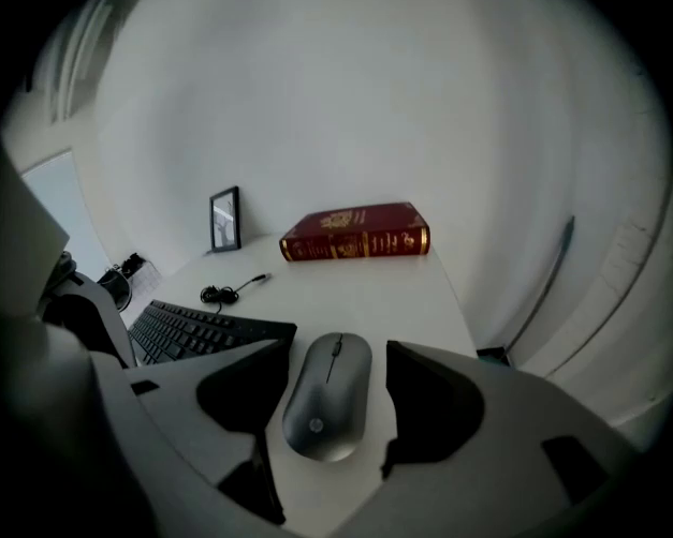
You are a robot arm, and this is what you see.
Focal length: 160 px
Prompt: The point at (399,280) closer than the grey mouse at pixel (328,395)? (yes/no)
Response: No.

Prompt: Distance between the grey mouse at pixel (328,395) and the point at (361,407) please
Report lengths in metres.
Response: I get 0.027 m.

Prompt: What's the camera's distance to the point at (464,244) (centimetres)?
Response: Maybe 39.0 cm.

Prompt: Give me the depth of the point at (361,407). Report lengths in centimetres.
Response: 10.5 cm.

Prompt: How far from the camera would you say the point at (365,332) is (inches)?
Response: 6.6 in.

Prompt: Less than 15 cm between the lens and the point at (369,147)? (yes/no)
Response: No.

